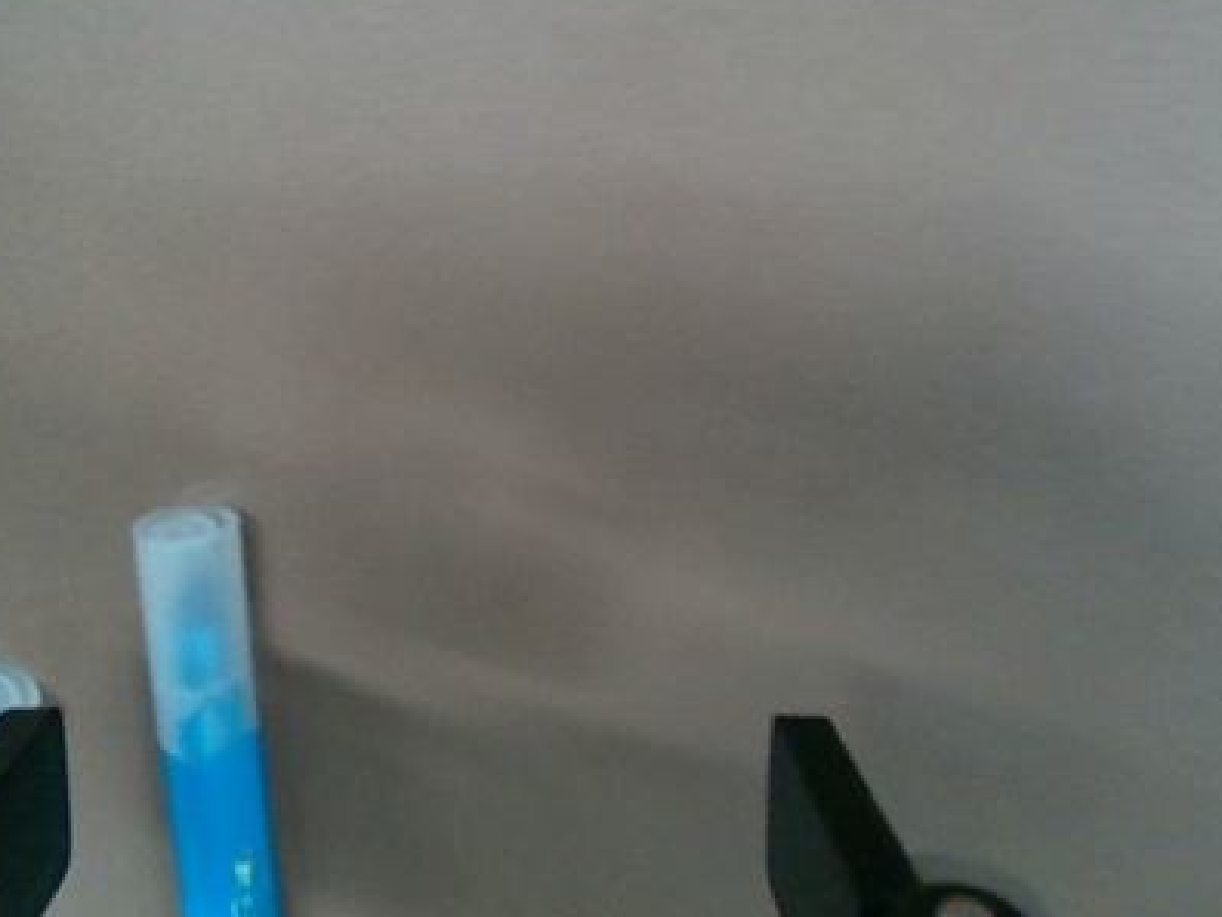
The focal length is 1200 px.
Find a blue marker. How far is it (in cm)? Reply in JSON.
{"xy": [217, 816], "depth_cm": 18.7}
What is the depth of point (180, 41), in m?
0.168
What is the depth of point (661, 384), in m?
0.174
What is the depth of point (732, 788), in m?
0.189
